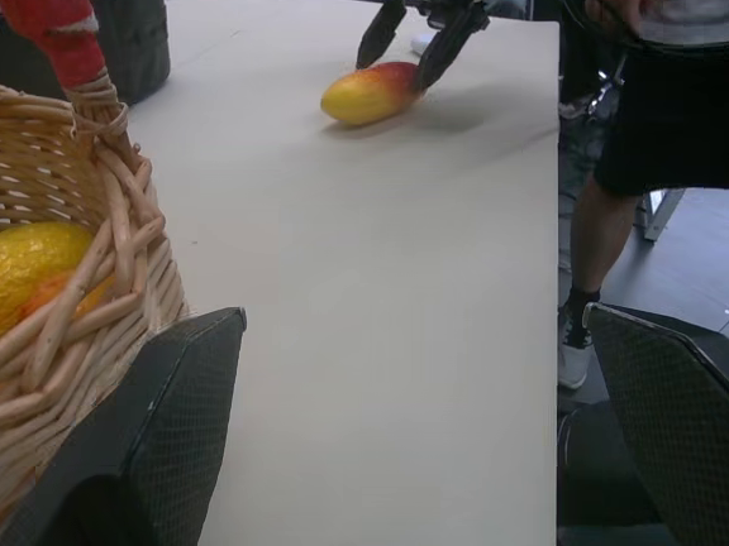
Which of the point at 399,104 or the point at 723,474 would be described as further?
the point at 399,104

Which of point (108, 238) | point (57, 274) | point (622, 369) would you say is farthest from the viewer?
point (57, 274)

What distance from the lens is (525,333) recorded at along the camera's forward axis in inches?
10.37

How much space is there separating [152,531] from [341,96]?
1.238 ft

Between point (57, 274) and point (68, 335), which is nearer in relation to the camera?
point (68, 335)

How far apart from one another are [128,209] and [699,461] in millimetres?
138

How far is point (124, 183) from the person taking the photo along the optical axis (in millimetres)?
142

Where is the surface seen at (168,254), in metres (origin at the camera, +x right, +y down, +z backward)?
(-0.062, -0.006, -0.157)

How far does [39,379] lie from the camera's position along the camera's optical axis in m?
0.11

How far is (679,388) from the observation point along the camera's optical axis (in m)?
0.07

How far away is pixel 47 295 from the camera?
0.584 feet

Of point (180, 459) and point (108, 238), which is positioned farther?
point (108, 238)

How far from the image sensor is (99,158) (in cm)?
15.1

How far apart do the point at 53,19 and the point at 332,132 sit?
1.007ft

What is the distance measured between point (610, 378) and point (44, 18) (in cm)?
15.4

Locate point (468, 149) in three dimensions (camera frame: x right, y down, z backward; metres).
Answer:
(0.084, -0.100, -0.408)

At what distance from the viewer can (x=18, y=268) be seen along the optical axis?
0.18 metres

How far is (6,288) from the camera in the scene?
0.595 ft

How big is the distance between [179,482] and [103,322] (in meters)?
0.07

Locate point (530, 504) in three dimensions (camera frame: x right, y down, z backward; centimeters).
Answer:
(6.6, 9.2, -19.4)

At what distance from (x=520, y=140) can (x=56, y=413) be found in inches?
15.59

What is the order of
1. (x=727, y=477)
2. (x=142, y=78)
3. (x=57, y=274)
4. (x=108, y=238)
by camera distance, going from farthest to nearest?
(x=142, y=78), (x=57, y=274), (x=108, y=238), (x=727, y=477)

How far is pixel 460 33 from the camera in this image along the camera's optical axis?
14.96 inches
